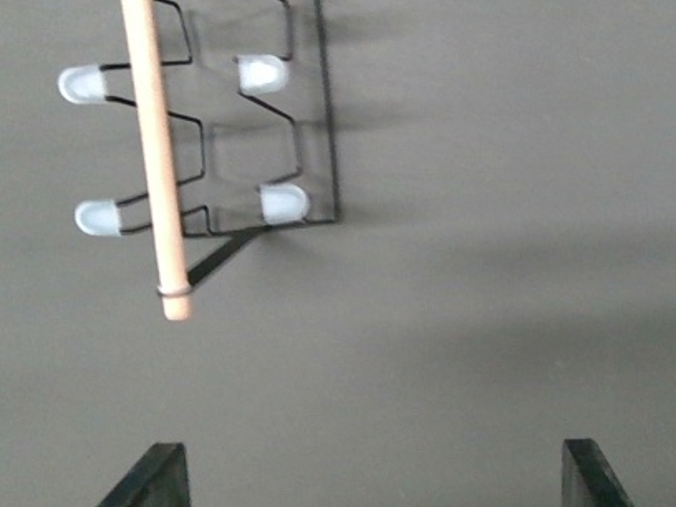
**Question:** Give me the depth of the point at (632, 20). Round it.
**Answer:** around 46 cm

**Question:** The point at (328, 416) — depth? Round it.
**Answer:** around 57 cm

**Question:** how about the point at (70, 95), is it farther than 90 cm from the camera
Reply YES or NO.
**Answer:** NO

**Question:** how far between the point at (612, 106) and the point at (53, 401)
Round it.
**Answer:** around 54 cm

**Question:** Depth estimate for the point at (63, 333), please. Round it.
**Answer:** around 58 cm

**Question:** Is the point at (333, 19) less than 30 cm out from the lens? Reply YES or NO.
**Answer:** NO

